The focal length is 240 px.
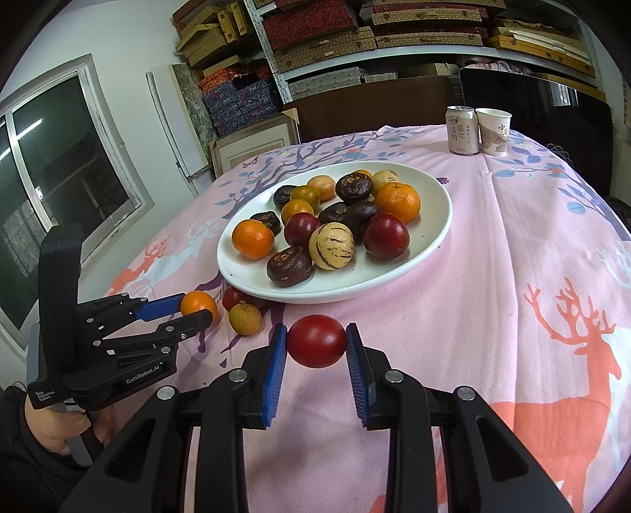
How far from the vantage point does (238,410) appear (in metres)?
0.063

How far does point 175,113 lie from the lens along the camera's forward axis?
1106 millimetres

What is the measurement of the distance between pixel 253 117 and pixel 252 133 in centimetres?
17.9

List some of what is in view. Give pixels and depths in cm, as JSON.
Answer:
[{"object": "paper cup", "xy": [493, 131], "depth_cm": 29.1}, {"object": "drink can", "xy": [462, 130], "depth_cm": 32.3}, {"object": "red tomato-like fruit", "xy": [316, 340], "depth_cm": 11.1}]

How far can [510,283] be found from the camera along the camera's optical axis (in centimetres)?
14.9

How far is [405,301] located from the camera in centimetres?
18.0

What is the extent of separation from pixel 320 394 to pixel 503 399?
0.388 feet

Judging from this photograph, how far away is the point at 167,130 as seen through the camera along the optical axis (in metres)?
1.101

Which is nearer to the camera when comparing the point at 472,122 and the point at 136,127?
the point at 472,122

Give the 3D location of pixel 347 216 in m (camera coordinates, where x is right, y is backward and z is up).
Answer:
(0.027, -0.215, 0.047)

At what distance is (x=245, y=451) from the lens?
0.120 metres

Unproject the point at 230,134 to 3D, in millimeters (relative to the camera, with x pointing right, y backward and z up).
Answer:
(-556, -1310, 860)

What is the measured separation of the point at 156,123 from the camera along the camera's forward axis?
1029 mm

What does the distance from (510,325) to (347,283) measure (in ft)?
0.445

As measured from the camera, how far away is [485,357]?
0.120m

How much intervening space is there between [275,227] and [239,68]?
1.682 m

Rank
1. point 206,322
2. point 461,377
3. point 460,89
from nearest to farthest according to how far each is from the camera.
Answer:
point 461,377 < point 206,322 < point 460,89

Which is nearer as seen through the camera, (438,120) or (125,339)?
(125,339)
